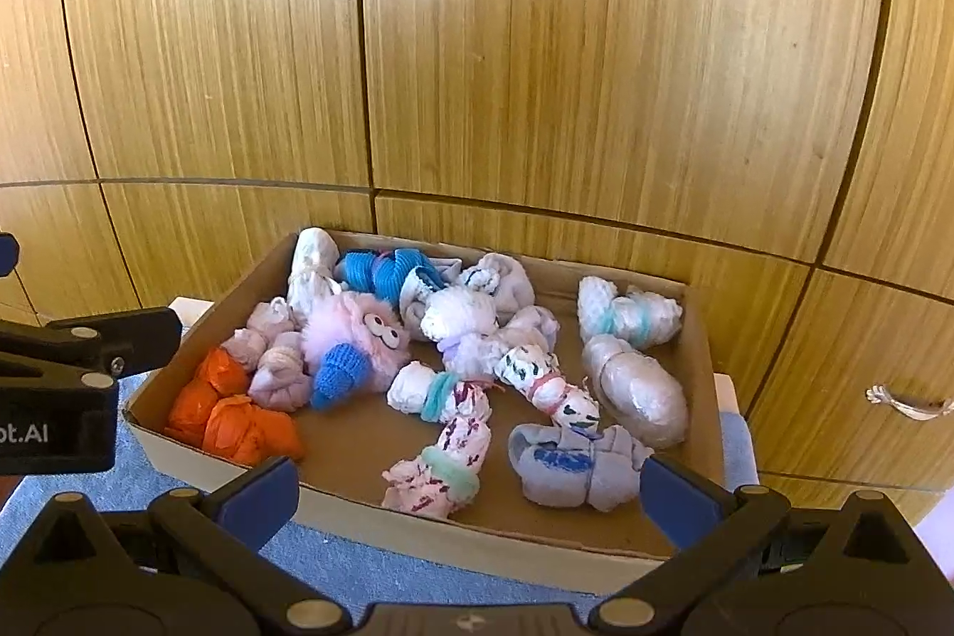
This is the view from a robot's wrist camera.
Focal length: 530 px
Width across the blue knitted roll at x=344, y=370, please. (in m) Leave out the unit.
0.024
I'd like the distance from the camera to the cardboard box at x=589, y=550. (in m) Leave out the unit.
0.183
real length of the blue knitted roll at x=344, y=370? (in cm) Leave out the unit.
3.4
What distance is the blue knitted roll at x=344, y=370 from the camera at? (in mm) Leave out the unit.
272
